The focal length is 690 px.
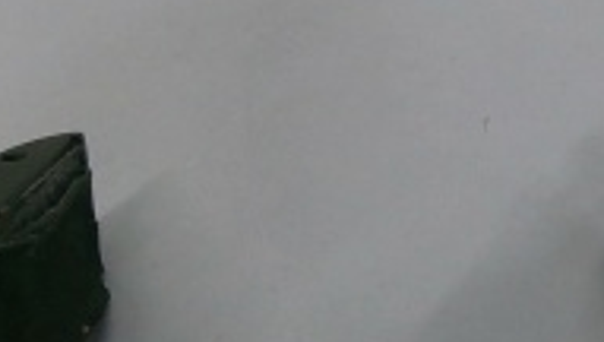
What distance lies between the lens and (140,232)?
106 mm

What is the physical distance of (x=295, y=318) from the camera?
0.099m

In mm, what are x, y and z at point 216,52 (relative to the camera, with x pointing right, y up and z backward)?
(-15, 21, -120)

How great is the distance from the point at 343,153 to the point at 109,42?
46 millimetres

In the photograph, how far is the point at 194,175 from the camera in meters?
0.110

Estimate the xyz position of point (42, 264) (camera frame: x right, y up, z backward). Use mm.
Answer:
(-28, -10, -76)

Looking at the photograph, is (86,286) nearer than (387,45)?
Yes

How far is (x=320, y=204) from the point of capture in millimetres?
107

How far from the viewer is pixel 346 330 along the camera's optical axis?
9.8 centimetres

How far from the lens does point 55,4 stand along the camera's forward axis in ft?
0.411

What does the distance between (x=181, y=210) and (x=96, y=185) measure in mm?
14

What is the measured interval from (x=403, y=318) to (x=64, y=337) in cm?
4.6

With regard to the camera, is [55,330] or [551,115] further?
[551,115]

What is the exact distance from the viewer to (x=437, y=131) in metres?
0.112

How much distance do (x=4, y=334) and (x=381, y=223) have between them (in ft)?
0.184

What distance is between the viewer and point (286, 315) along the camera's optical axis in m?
0.099

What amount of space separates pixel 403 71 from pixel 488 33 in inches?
0.70

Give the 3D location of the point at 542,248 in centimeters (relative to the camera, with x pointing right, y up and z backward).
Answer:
(3.7, -1.2, -10.3)

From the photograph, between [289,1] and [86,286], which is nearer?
[86,286]

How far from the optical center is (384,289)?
0.101m

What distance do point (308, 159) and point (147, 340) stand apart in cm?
3.7
